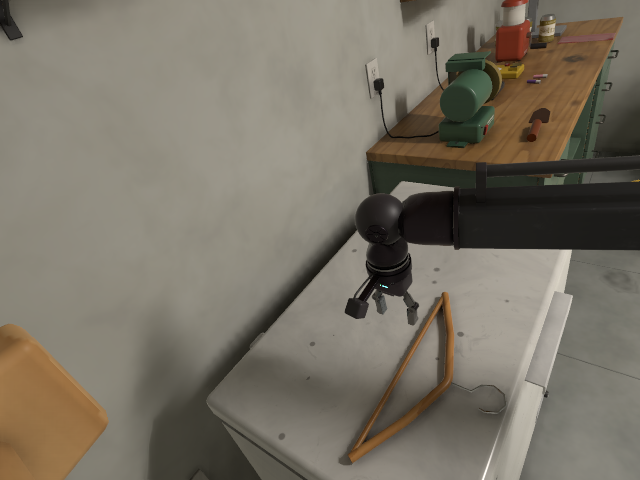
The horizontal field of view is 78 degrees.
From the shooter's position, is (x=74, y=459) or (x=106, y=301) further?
(x=106, y=301)

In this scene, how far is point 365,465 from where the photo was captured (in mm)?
636

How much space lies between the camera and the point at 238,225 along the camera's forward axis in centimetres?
102.1

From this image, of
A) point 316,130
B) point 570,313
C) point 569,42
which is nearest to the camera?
point 316,130

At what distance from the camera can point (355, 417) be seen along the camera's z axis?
2.307ft

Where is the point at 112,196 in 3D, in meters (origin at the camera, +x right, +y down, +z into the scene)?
(-0.393, -0.082, 0.752)

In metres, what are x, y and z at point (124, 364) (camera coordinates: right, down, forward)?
(-0.414, 0.264, 0.842)

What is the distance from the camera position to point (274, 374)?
815 millimetres

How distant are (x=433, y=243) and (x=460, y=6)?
179.5 cm

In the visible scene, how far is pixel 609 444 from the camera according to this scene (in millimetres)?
1327

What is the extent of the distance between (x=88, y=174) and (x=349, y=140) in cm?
84.5

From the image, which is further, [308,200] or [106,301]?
[308,200]

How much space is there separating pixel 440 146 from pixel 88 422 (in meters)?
1.36

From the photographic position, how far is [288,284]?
1.24 meters

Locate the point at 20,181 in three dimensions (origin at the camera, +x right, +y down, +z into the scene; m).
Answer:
(-0.476, -0.093, 0.632)

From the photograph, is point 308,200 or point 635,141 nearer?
point 308,200

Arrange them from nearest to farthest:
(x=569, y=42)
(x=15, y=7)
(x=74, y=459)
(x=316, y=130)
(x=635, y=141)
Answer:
(x=74, y=459)
(x=15, y=7)
(x=316, y=130)
(x=569, y=42)
(x=635, y=141)

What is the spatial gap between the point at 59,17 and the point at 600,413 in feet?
6.16

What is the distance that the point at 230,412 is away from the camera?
0.77 meters

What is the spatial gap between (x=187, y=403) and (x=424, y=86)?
4.964ft

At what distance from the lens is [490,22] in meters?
2.22

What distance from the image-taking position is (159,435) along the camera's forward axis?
0.95 m

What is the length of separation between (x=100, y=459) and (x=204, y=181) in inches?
25.00
